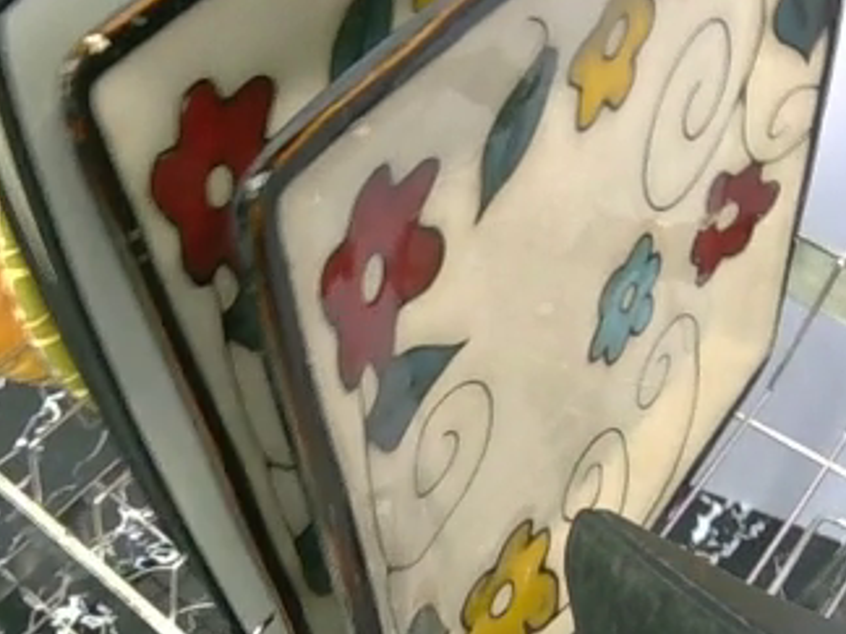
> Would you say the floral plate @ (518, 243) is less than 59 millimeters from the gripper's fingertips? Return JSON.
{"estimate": false}
